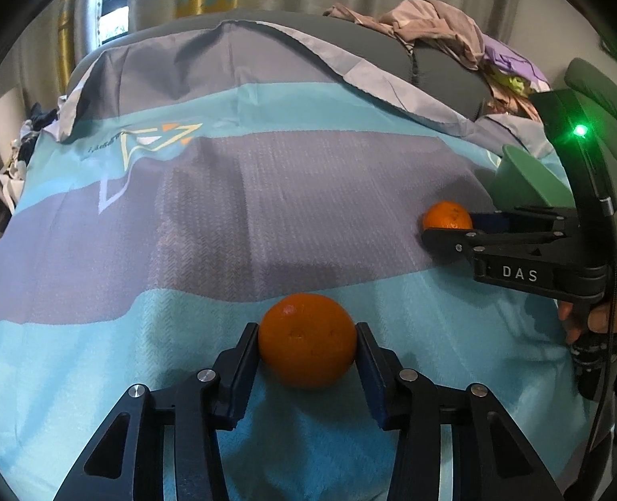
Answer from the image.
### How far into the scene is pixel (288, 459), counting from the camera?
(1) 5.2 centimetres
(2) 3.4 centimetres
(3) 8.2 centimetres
3

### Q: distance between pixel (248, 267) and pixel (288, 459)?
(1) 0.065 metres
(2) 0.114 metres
2

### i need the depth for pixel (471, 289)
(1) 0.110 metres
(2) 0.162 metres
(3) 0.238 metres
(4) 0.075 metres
2

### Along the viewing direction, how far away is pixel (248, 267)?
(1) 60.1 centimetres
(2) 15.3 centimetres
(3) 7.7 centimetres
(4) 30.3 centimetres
2

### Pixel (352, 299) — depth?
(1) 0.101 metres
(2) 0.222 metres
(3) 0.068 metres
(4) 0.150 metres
4

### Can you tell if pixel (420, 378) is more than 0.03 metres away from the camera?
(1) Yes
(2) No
1

